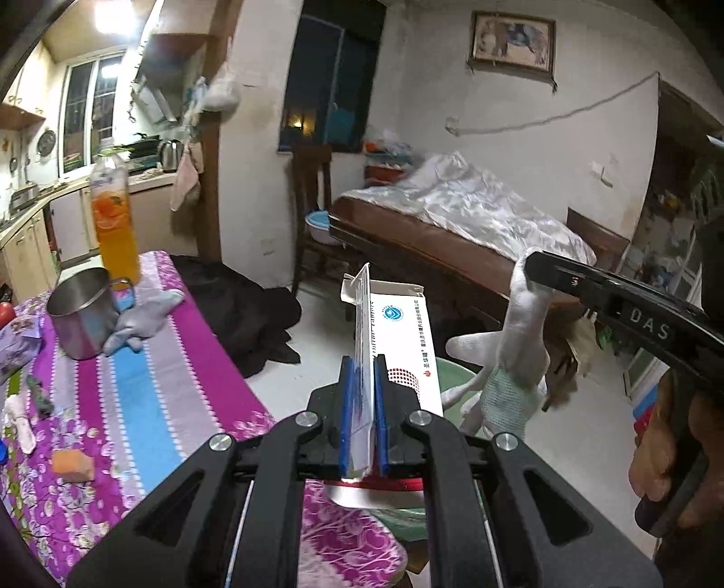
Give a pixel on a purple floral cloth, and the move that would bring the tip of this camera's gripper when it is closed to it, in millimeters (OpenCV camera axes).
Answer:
[154, 385], offset (-267, 75, 135)

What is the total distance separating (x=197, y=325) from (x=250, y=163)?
47.55 inches

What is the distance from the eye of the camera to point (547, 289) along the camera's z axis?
151 millimetres

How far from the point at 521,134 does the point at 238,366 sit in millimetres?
2046

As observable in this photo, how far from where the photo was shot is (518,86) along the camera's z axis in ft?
3.772

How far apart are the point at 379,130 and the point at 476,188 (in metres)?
0.952

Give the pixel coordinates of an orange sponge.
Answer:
(73, 466)

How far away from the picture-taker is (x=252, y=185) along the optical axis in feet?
4.369

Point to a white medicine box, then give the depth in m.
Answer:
[401, 343], 0.152 m

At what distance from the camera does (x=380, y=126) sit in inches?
73.02

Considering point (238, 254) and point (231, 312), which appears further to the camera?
point (238, 254)

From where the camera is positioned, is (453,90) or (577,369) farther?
(453,90)

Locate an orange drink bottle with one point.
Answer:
[113, 225]

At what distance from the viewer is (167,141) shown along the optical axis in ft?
3.827

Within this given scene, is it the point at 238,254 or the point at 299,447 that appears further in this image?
the point at 238,254

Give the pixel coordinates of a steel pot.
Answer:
(78, 314)

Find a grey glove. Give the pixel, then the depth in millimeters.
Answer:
(145,316), 317 millimeters

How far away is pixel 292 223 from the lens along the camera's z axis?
1.686 metres

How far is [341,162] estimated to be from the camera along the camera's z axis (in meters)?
1.758

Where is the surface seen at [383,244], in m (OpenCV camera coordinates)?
(0.052, -0.151, 0.767)

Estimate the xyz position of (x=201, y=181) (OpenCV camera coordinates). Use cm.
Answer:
(-83.0, -59.6, 113.5)

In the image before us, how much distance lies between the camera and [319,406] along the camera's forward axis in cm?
8.8

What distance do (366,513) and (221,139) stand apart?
4.825ft
